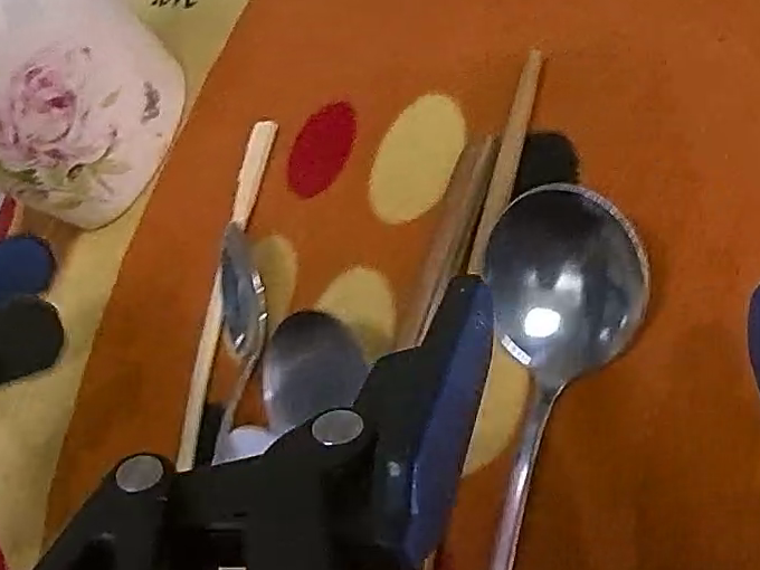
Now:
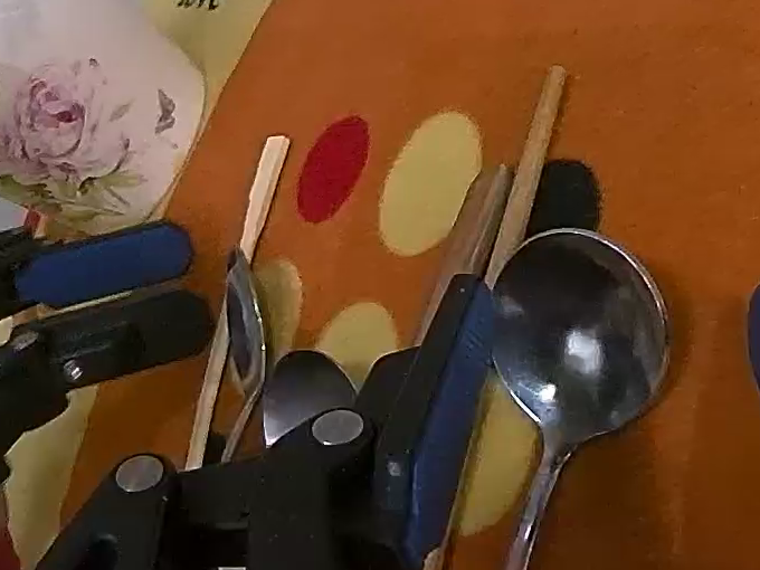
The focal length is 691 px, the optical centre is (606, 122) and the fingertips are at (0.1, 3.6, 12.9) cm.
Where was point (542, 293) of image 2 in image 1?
[530, 242]
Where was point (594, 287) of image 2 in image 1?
[577, 234]
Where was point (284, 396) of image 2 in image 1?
[284, 353]
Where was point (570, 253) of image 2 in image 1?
[555, 204]
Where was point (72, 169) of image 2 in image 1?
[61, 155]
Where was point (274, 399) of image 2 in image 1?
[274, 356]
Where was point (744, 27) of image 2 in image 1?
[706, 15]
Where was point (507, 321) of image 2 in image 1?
[499, 278]
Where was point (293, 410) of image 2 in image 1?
[294, 364]
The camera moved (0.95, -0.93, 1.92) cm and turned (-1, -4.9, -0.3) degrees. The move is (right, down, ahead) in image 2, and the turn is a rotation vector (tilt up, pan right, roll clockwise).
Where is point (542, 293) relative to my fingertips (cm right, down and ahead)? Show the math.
Same point in image 1: (530, 242)
Lens distortion: small
Corrected for the turn = (530, 242) rotated by (1, 4.9, 0.3) degrees = (589, 229)
Shift in y = 229 - 293 = -64 px
Pixels from centre = 229 - 122 = 107 px
Depth = (focal length * move down - pixels from centre * move ahead) / shift = (691 * (-0.93) - 107 * 1.92) / (-64) = (-642.63 - 205.44) / (-64) = -848.07 / (-64) = 13.3 cm
Right of the camera = (x - centre x) * depth / focal length = (542 - 606) * 13.3 / 691 = -1.2 cm
Down from the camera = (y - centre y) * depth / focal length = (293 - 122) * 13.3 / 691 = 3.3 cm
Offset = (right, down, depth) - fingertips = (-1.2, 3.3, 13.3) - (0.1, 3.6, 12.9) = (-1.3, -0.3, 0.4) cm
Between the fingers? yes
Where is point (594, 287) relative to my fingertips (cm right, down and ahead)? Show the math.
Same point in image 1: (577, 234)
Lens distortion: small
Corrected for the turn = (577, 234) rotated by (1, 4.9, 0.3) degrees = (636, 222)
Shift in y = 222 - 287 = -65 px
Pixels from centre = 222 - 122 = 100 px
Depth = (focal length * move down - pixels from centre * move ahead) / shift = (691 * (-0.93) - 100 * 1.92) / (-65) = (-642.63 - 192) / (-65) = -834.63 / (-65) = 12.8 cm
Right of the camera = (x - centre x) * depth / focal length = (594 - 606) * 12.8 / 691 = -0.2 cm
Down from the camera = (y - centre y) * depth / focal length = (287 - 122) * 12.8 / 691 = 3.1 cm
Offset = (right, down, depth) - fingertips = (-0.2, 3.1, 12.8) - (0.1, 3.6, 12.9) = (-0.3, -0.5, -0.1) cm
Between the fingers? yes
